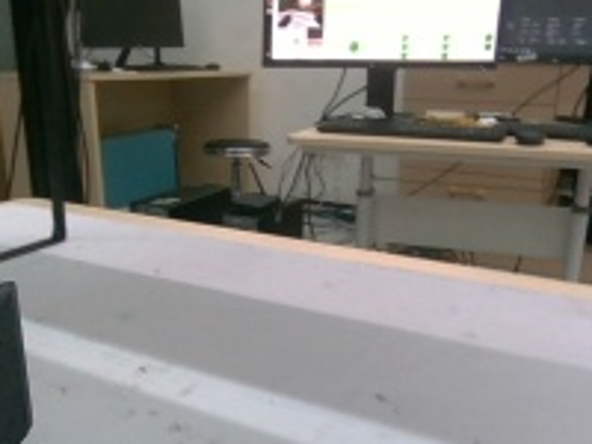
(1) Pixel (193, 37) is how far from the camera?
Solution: 153.3 inches
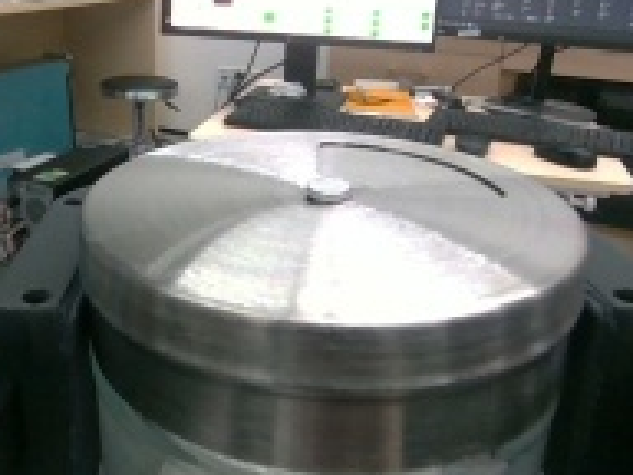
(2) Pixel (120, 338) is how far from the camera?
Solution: 2.9 inches
